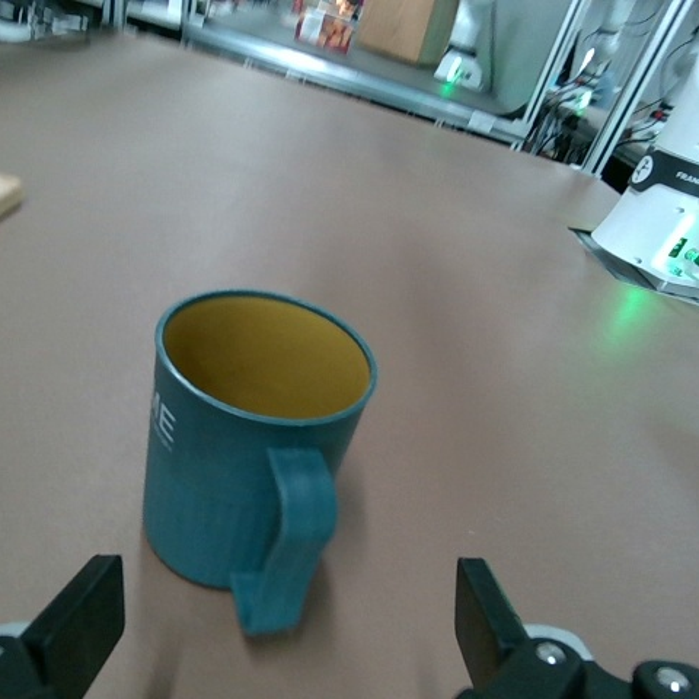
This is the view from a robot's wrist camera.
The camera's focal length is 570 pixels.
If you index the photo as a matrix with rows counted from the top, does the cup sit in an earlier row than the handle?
Yes
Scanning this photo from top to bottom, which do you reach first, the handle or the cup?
The cup
